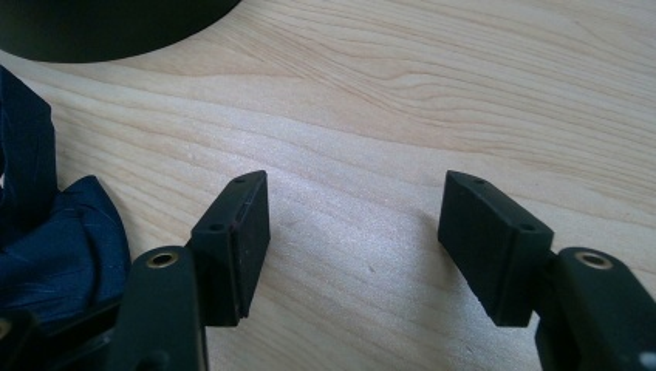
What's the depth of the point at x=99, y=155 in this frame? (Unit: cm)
12.4 cm
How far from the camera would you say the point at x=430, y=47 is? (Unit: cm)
15.4 cm
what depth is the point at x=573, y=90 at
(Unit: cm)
14.3 cm
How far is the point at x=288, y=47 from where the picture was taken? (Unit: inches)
6.0 in
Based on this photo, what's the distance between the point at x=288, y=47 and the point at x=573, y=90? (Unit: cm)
12.5 cm
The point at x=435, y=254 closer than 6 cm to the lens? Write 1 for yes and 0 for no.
0
